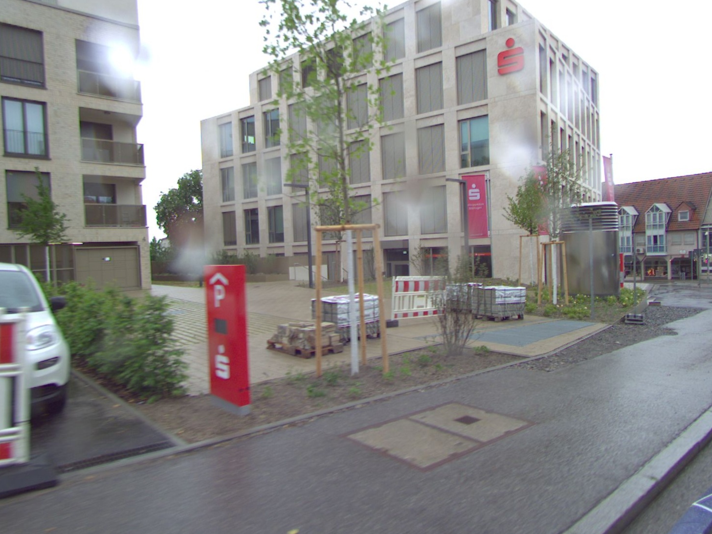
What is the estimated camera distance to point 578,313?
43.7ft

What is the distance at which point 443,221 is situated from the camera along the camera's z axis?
31321 mm

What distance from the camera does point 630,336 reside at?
10252mm

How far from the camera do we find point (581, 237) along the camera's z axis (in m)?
16.5

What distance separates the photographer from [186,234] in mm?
71107

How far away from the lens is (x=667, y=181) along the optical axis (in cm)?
6995

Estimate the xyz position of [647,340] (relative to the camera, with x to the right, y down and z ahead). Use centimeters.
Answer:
(536, 131, 946)

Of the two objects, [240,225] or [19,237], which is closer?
[19,237]

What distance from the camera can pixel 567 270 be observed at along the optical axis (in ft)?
55.1

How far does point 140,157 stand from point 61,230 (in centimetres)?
588

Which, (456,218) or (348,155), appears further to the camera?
(456,218)

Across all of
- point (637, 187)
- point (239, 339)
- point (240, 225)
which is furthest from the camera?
point (637, 187)

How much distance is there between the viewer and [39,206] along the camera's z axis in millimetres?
16813

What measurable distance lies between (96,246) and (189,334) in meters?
15.7

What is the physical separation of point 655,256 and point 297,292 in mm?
66379

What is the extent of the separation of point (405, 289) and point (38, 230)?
16597 millimetres

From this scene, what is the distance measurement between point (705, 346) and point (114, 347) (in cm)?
965

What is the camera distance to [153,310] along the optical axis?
553cm

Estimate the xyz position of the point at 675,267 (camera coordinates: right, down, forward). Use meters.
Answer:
(41.00, 0.07, 66.17)

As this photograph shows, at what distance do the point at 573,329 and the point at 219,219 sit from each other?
36.3m

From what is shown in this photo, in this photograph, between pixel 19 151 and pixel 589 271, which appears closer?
pixel 589 271

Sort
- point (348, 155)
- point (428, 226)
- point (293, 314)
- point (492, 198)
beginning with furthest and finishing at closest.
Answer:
point (428, 226), point (492, 198), point (293, 314), point (348, 155)

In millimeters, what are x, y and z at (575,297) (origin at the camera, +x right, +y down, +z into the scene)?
(6909, 936, 15997)
